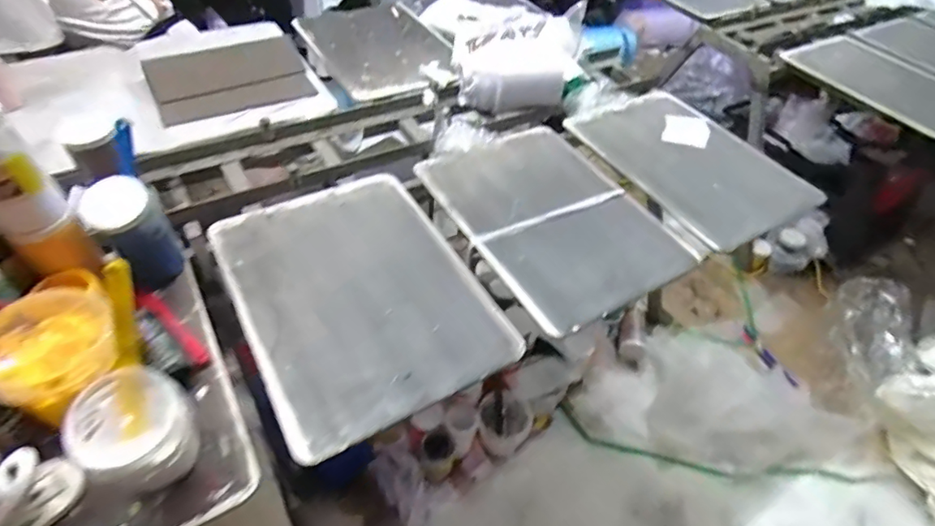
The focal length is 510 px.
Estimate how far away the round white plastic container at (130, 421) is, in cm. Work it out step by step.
Opposite edges: (60, 430), (199, 431)
Physical size ~ 18.3 cm
Size in pixels = sqrt((199 - 60)**2 + (431 - 430)**2) = 139 px
Depth = focal length * physical size / size in pixels = 510 * 18.3 / 139 = 67.1 cm
